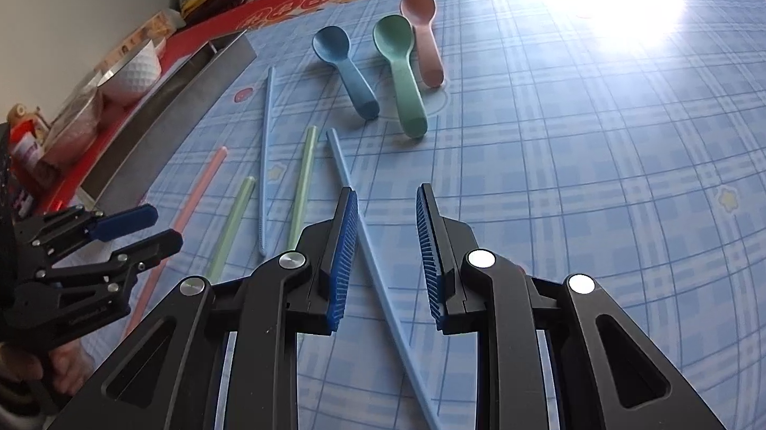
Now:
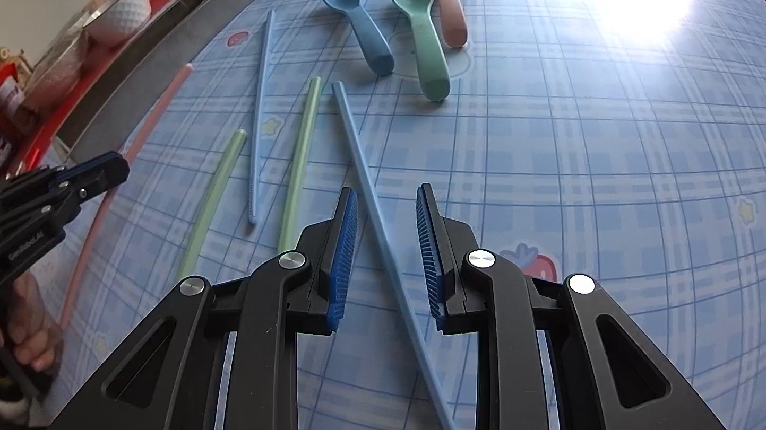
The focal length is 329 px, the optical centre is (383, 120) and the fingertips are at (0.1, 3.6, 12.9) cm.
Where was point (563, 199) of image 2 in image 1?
[532, 212]
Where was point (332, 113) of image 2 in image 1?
[327, 157]
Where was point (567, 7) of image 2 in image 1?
[540, 32]
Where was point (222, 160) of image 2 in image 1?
[234, 204]
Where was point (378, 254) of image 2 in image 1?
[366, 273]
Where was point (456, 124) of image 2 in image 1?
[434, 156]
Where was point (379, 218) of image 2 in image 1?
[368, 243]
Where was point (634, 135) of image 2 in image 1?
[603, 146]
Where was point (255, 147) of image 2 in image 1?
[262, 191]
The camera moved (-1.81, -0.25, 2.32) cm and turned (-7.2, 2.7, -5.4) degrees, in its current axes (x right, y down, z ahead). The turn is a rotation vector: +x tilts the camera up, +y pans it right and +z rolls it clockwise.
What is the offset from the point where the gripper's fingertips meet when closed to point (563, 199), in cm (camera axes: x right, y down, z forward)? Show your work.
In image 1: (532, 212)
Lens distortion: too large to triangulate
Depth ≈ 12.5 cm
Right of the camera ≈ 7.8 cm
Down from the camera ≈ 3.4 cm
Offset = (right, down, depth) − fingertips = (7.8, 3.4, 12.5) − (0.1, 3.6, 12.9) = (7.7, -0.2, -0.4) cm
Between the fingers? no
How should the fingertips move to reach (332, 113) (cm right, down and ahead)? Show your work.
In image 1: (327, 157)
Lens distortion: small
With the camera's turn undone = (327, 157) rotated by (7.2, -2.7, 5.4) degrees = (310, 110)
Parallax in x = 310 − 332 = -22 px
Pixels from centre = 310 − 383 = -73 px
Depth = (focal length × move right − pixels from centre × move ahead) ÷ parallax = (329 × (-1.81) − (-73) × 2.32) ÷ (-22) = (-595.49 − (-169.36)) ÷ (-22) = -426.13 ÷ (-22) = 19.4 cm
Right of the camera = (x − centre x) × depth ÷ focal length = (332 − 383) × 19.4 ÷ 329 = -3.0 cm
Down from the camera = (y − centre y) × depth ÷ focal length = (113 − 120) × 19.4 ÷ 329 = -0.4 cm
Offset = (right, down, depth) − fingertips = (-3.0, -0.4, 19.4) − (0.1, 3.6, 12.9) = (-3.1, -4.0, 6.5) cm
Between the fingers? no
